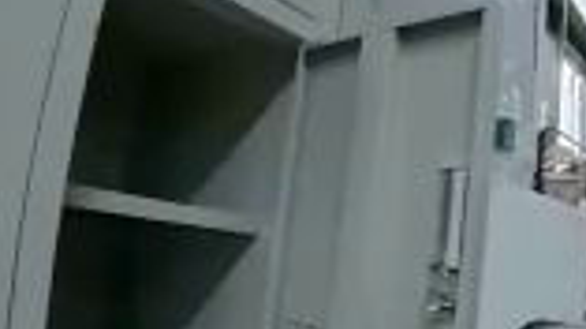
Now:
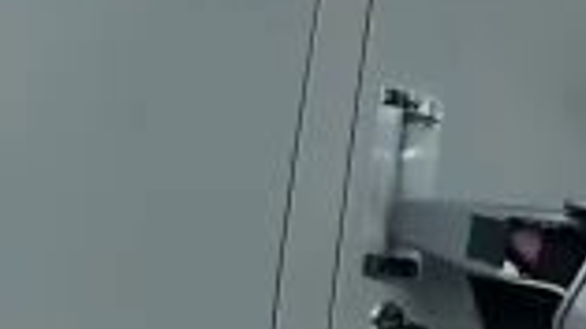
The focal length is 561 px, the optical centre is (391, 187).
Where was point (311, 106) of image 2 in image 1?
[46, 121]
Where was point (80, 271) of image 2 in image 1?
out of view
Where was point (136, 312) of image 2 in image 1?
out of view
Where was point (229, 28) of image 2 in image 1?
out of view
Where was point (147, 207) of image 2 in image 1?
out of view
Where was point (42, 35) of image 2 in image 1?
out of view
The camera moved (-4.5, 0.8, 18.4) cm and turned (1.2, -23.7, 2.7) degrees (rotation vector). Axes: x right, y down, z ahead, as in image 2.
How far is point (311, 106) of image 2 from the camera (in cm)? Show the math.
Match in image 1: (46, 121)
Lens distortion: too large to triangulate
Depth by eye ≈ 28.8 cm
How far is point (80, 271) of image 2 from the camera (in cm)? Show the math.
Match in image 1: out of view, so can't triangulate
Depth by eye ≈ 22.7 cm
